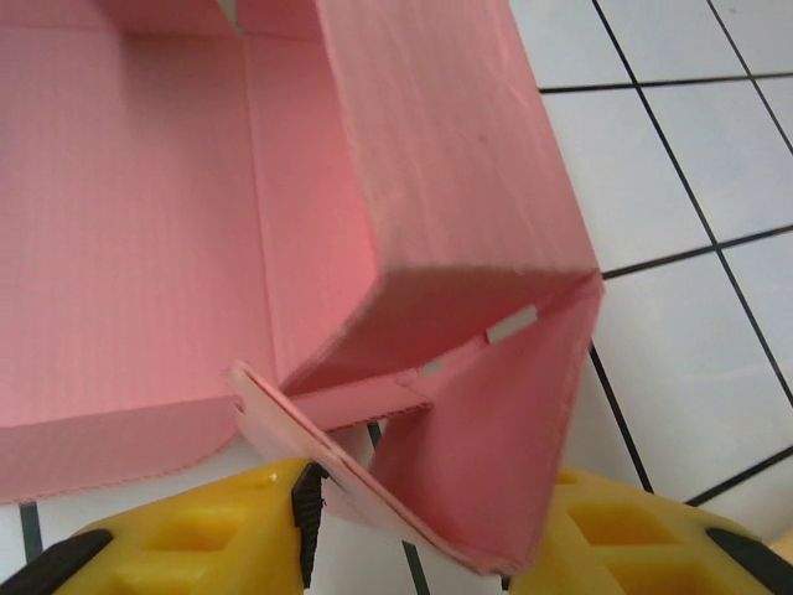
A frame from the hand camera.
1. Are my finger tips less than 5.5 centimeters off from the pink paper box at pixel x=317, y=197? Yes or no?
No.
